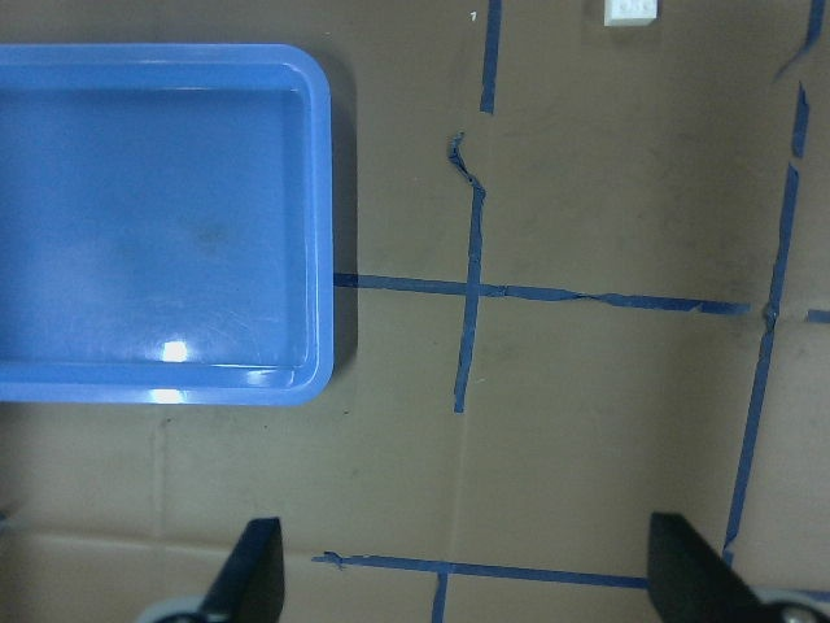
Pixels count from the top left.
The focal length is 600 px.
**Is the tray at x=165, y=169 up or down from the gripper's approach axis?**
up

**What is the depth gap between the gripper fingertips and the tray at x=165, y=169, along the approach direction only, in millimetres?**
320

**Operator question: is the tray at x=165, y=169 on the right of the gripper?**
no

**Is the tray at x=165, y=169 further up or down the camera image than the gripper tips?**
up

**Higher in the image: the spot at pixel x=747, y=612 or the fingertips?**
the fingertips

